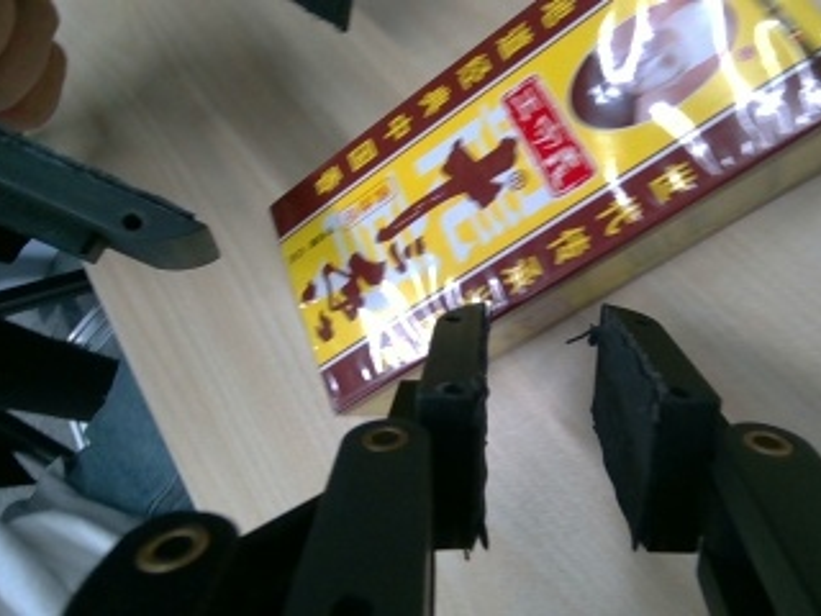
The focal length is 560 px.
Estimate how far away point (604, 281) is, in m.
0.116
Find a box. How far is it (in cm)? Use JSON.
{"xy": [632, 116], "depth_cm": 10.6}
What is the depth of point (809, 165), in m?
0.105
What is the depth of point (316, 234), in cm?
13.4
